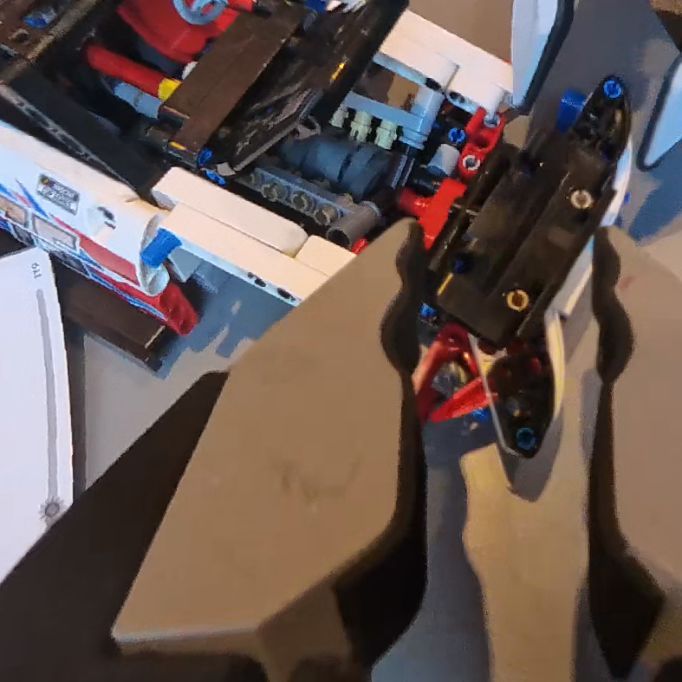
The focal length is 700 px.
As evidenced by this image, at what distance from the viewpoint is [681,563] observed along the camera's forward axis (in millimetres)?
65

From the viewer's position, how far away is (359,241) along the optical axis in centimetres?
17.6

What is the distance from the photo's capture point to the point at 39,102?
17.5 cm

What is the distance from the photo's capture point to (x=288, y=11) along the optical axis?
0.19 metres

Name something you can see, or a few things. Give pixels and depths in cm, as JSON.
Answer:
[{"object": "lego car", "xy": [41, 42], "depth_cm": 17.7}]

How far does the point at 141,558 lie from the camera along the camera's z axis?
0.256 ft

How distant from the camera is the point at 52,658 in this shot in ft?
0.23
